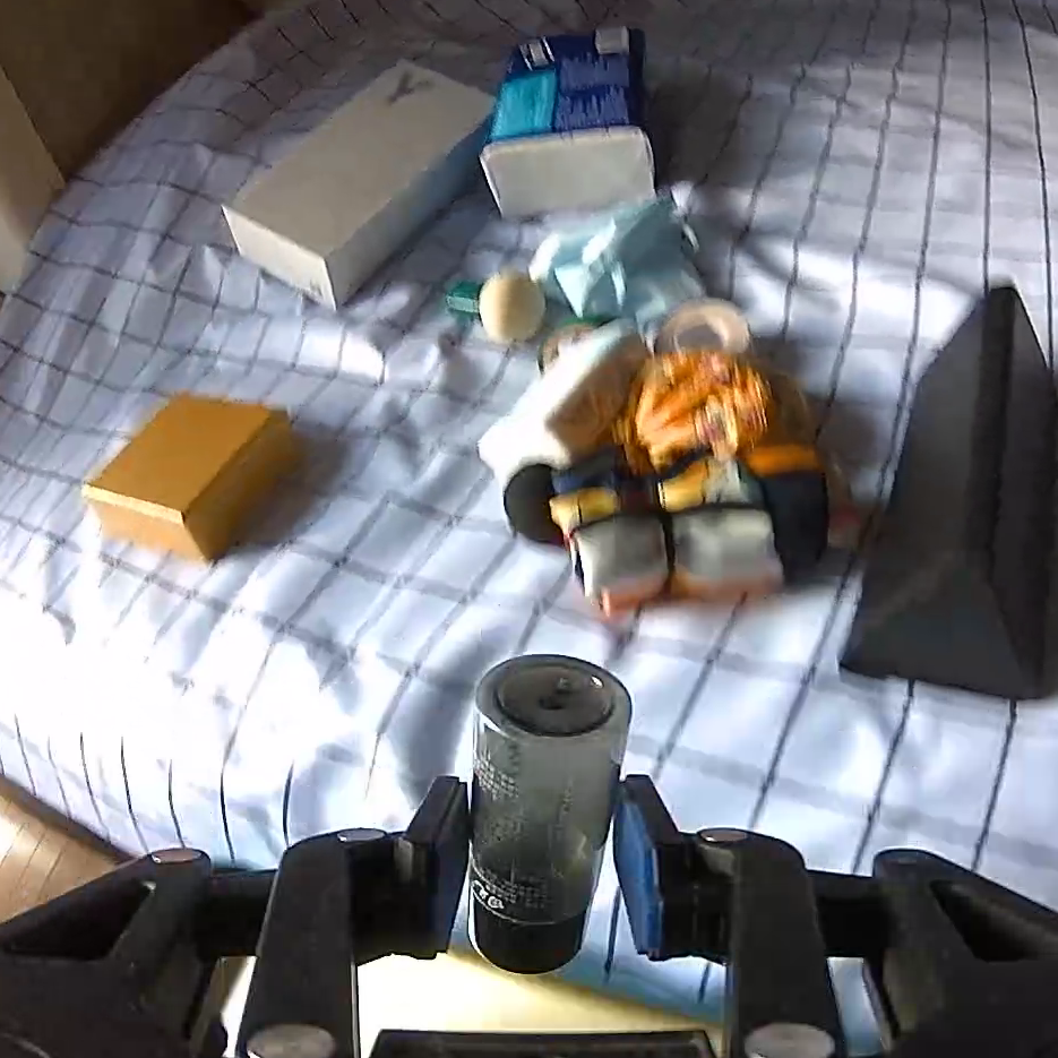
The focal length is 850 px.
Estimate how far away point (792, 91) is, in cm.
49.3
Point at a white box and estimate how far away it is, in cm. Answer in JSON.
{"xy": [354, 190], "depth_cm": 46.8}
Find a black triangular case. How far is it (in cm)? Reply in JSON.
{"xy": [979, 509], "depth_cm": 21.2}
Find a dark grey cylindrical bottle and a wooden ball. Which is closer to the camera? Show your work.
Dark grey cylindrical bottle: pixel (544, 791), depth ≈ 12.5 cm
Wooden ball: pixel (513, 306), depth ≈ 42.3 cm
Depths: 12.5 < 42.3
Closer to the camera: dark grey cylindrical bottle
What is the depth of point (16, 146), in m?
0.540
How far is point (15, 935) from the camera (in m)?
0.066
